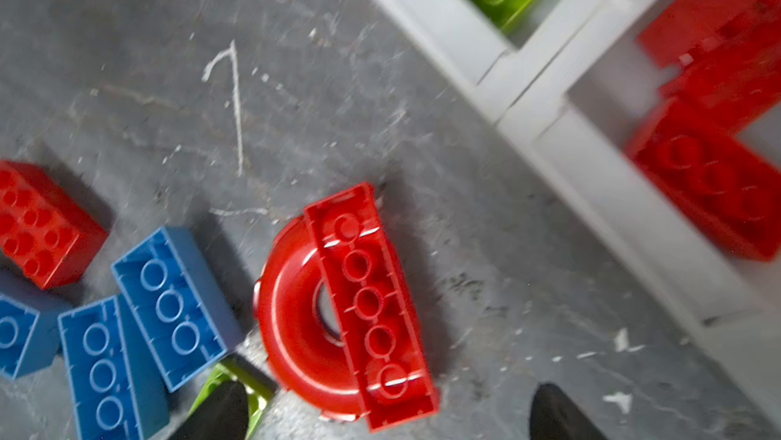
Which side of the photo, bottom or top, should a crop start from so that the blue lego at (114, 379) disappears before the blue brick at (162, 274)?
bottom
If you cut the picture in two and binned the half with the blue brick at (162, 274), which half, right or left, did you bin?
left
For a loop over y counting up from 0 in top-left-origin pixel coordinates, which is reached first, the blue brick at (162, 274) or the blue lego at (114, 379)?
the blue brick
